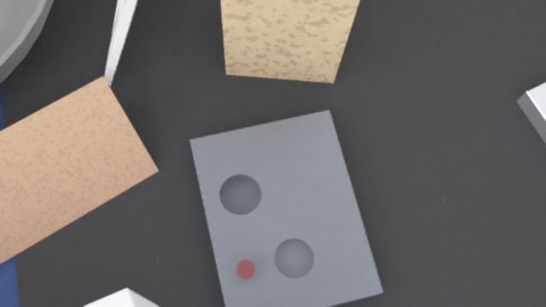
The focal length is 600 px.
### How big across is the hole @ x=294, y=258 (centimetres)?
2 cm

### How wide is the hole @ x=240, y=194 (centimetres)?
2 cm

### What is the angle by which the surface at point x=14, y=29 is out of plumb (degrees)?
59°

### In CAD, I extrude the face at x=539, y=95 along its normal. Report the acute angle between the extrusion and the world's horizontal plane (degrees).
90°

